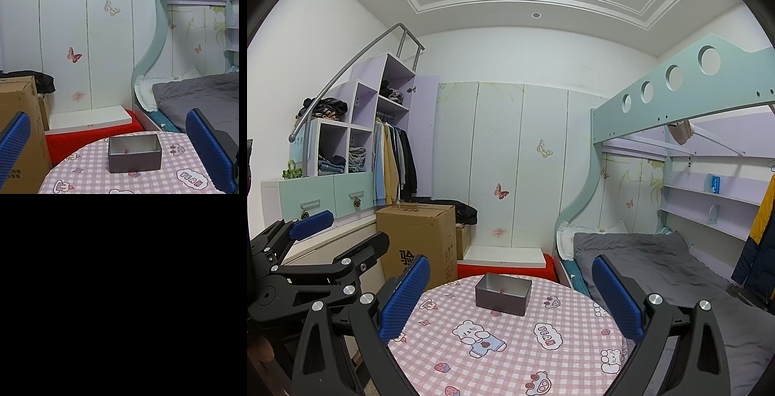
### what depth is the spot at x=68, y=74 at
Roughly 5.4 feet from the viewpoint.

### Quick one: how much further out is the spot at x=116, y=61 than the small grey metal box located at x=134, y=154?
4.0 feet.

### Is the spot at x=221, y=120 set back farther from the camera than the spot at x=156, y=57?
no

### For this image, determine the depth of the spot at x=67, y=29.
Estimated at 5.0 feet.

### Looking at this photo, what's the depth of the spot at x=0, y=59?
That's 4.6 feet.

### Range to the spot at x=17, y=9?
The depth is 4.5 feet.

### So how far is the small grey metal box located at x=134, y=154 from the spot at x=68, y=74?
approx 4.2 feet

